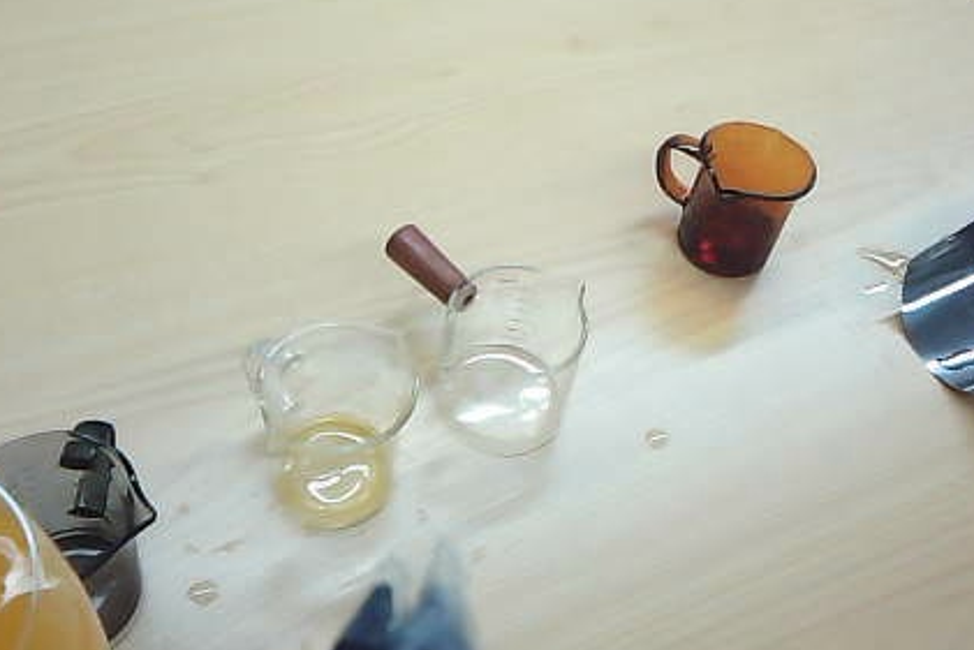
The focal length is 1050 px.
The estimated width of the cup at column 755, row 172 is 6.5 cm.
